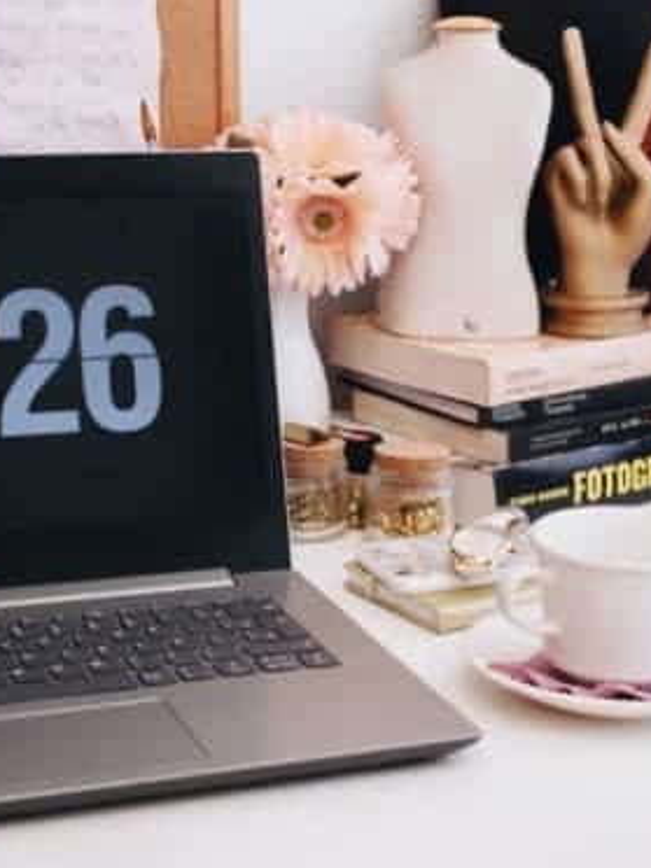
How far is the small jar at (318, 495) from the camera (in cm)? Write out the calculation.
Opposite edges: (312, 443), (318, 540)
True span ~ 6.3 cm
Apparent span = sqrt((318 - 312)**2 + (540 - 443)**2) = 97 px
Focal length ~ 1690 px
Depth = focal length * true span / apparent span = 1690 * 6.3 / 97 = 109.8 cm
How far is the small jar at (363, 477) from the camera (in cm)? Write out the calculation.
Opposite edges: (353, 424), (363, 531)
True span ~ 7.1 cm
Apparent span = sqrt((363 - 353)**2 + (531 - 424)**2) = 107 px
Depth = focal length * true span / apparent span = 1690 * 7.1 / 107 = 112.1 cm
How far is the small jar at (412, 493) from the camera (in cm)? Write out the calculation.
Opposite edges: (411, 439), (411, 538)
True span ~ 6.3 cm
Apparent span = 538 - 439 = 99 px
Depth = focal length * true span / apparent span = 1690 * 6.3 / 99 = 107.5 cm
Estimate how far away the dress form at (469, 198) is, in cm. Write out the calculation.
Opposite edges: (469, 16), (463, 340)
True span ~ 22.6 cm
Apparent span = sqrt((469 - 463)**2 + (340 - 16)**2) = 324 px
Depth = focal length * true span / apparent span = 1690 * 22.6 / 324 = 117.9 cm
